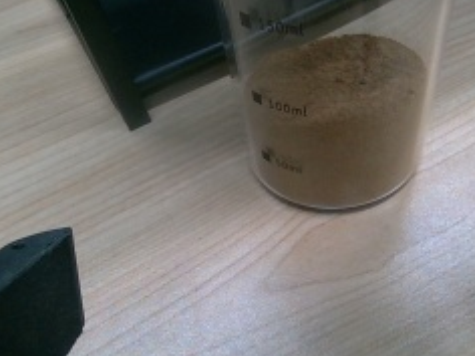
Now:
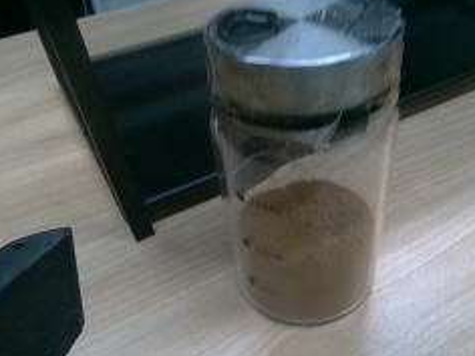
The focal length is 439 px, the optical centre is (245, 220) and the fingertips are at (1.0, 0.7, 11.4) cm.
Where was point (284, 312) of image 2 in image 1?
[309, 197]
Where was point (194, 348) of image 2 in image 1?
[199, 244]
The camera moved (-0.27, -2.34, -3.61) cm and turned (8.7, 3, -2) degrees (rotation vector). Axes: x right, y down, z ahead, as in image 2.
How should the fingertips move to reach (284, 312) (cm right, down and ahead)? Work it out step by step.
In image 1: (309, 197)
Lens distortion: small
Corrected for the turn = (309, 197) rotated by (-8.7, -3, 2) degrees = (285, 266)
Parallax in y = 266 − 312 = -46 px
Pixels from centre = 266 − 220 = 46 px
Depth = (focal length × move down − pixels from centre × move ahead) ÷ parallax = (439 × (-2.34) − 46 × (-3.61)) ÷ (-46) = (-1027.26 − (-166.06)) ÷ (-46) = -861.2 ÷ (-46) = 18.7 cm
Right of the camera = (x − centre x) × depth ÷ focal length = (284 − 245) × 18.7 ÷ 439 = 1.7 cm
Down from the camera = (y − centre y) × depth ÷ focal length = (312 − 220) × 18.7 ÷ 439 = 3.9 cm
From the fingertips = (right, down, depth) − fingertips = (1.7, 3.9, 18.7) − (1.0, 0.7, 11.4) = (0.7, 3.2, 7.3) cm
Between the fingers? no
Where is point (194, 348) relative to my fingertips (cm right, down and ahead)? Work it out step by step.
In image 1: (199, 244)
Lens distortion: small
Corrected for the turn = (199, 244) rotated by (-8.7, -3, 2) degrees = (172, 310)
Parallax in y = 310 − 348 = -38 px
Pixels from centre = 310 − 220 = 90 px
Depth = (focal length × move down − pixels from centre × move ahead) ÷ parallax = (439 × (-2.34) − 90 × (-3.61)) ÷ (-38) = (-1027.26 − (-324.9)) ÷ (-38) = -702.36 ÷ (-38) = 18.5 cm
Right of the camera = (x − centre x) × depth ÷ focal length = (194 − 245) × 18.5 ÷ 439 = -2.1 cm
Down from the camera = (y − centre y) × depth ÷ focal length = (348 − 220) × 18.5 ÷ 439 = 5.4 cm
From the fingertips = (right, down, depth) − fingertips = (-2.1, 5.4, 18.5) − (1.0, 0.7, 11.4) = (-3.1, 4.7, 7.1) cm
Between the fingers? no
